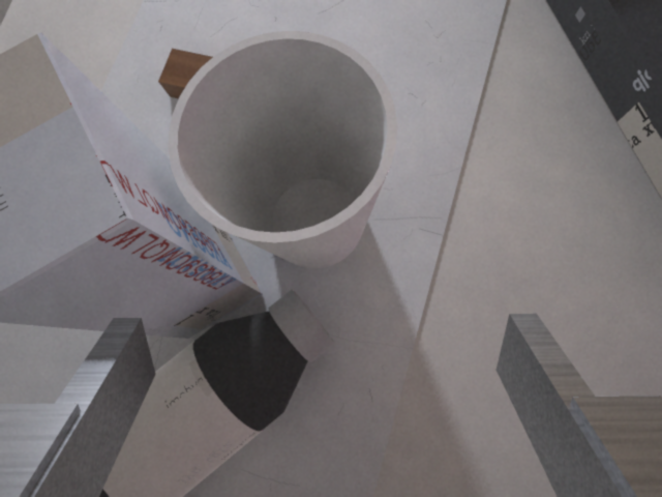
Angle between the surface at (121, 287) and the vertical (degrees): 0°
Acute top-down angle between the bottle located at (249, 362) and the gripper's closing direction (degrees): 38°
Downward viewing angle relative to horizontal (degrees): 76°
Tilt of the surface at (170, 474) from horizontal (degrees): 40°
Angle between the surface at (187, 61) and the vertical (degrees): 90°
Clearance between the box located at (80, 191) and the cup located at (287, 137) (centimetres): 0.6cm
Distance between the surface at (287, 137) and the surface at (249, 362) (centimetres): 9.6cm
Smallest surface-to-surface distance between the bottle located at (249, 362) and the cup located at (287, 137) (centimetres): 1.2cm
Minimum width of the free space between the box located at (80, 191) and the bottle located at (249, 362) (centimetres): 0.7cm
